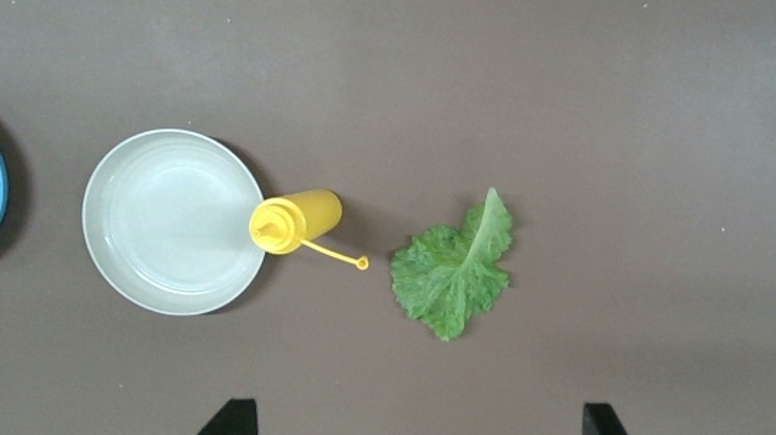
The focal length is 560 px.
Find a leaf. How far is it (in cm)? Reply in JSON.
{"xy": [447, 276], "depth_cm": 59.0}
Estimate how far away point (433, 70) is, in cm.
58.0
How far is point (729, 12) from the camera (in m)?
0.57
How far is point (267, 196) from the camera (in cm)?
59.9
